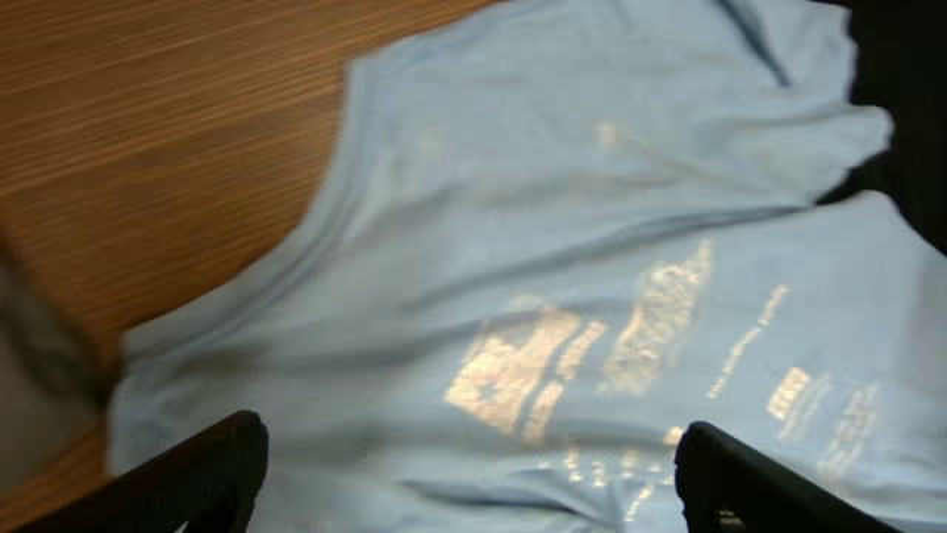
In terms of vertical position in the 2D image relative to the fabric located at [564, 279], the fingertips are further down.
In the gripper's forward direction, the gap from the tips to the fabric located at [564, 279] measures 8.1 inches.
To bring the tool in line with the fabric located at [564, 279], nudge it right.
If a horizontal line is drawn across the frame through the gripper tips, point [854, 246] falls above it.
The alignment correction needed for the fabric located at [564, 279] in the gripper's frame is 2.3 inches to the right and 2.8 inches down.
